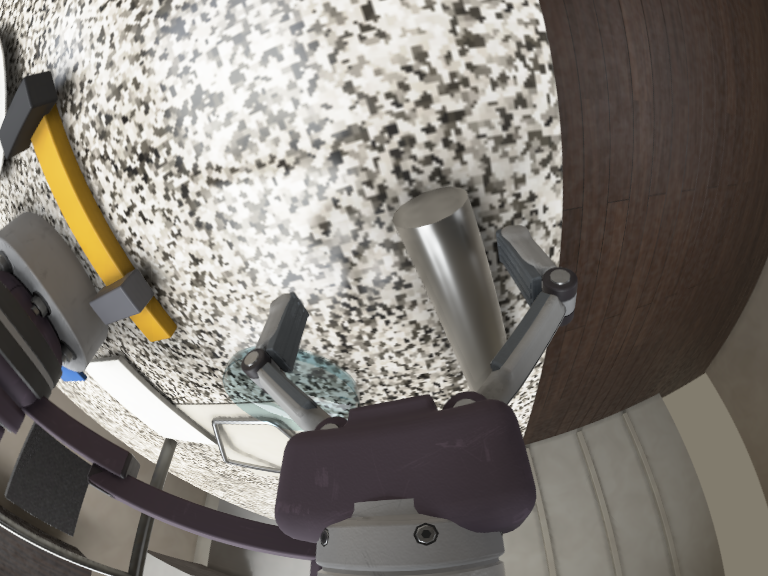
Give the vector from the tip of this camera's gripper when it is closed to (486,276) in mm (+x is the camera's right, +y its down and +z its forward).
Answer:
(44, 1, 7)

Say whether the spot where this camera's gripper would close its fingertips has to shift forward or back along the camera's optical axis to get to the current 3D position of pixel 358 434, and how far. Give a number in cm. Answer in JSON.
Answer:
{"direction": "back", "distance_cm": 7.2}

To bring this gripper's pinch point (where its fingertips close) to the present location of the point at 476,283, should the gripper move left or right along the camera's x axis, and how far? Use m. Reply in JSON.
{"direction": "right", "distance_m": 0.038}

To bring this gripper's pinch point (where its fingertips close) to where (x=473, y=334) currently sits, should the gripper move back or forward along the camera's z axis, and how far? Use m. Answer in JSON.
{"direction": "forward", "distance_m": 0.022}

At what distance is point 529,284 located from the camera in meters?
0.089

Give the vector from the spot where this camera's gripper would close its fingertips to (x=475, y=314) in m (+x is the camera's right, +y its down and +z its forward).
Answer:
(0.041, 0.019, 0.014)

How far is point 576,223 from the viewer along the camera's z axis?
1.049 metres

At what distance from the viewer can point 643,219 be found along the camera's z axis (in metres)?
1.010

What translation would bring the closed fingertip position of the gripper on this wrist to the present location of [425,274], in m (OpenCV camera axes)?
(0.014, 0.000, 0.005)

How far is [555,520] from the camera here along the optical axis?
177.4 cm

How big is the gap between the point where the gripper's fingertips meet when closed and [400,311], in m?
0.063

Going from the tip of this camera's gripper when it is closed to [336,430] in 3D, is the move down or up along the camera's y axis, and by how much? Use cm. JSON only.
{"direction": "down", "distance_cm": 3.8}

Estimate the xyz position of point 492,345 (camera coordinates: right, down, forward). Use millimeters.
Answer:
(62, 33, 159)

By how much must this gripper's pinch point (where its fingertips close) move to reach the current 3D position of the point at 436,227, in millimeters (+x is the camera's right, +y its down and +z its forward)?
(16, -18, -15)

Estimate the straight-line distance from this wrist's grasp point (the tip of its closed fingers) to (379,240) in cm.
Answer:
3.5

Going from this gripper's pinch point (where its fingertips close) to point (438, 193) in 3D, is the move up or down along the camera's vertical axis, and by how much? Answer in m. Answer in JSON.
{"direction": "up", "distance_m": 0.038}

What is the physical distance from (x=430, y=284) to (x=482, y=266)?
2.6cm

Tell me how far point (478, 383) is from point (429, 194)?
126 millimetres

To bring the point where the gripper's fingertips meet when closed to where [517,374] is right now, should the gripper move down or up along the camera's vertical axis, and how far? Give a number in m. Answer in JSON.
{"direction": "down", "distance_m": 0.028}

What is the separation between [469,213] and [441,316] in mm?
58
